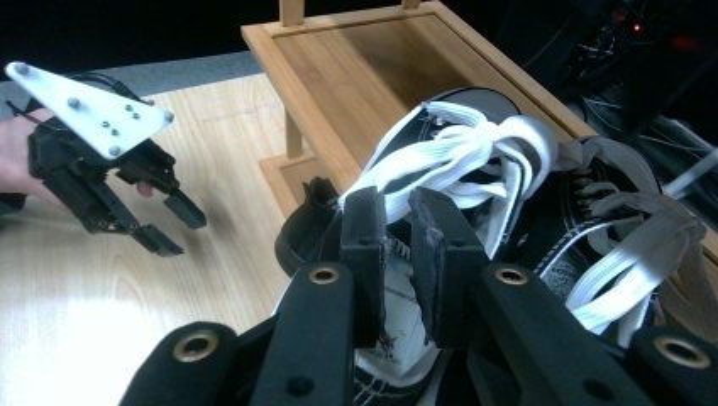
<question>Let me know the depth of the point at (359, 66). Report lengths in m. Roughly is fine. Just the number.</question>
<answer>0.32</answer>
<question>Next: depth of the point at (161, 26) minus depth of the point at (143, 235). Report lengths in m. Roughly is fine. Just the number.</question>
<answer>0.85</answer>
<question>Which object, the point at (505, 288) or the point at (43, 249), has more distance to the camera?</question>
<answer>point at (43, 249)</answer>
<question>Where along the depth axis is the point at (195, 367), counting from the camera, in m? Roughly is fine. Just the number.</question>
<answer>0.05</answer>
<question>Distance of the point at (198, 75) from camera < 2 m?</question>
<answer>yes</answer>
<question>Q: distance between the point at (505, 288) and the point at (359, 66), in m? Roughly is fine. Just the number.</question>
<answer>0.29</answer>
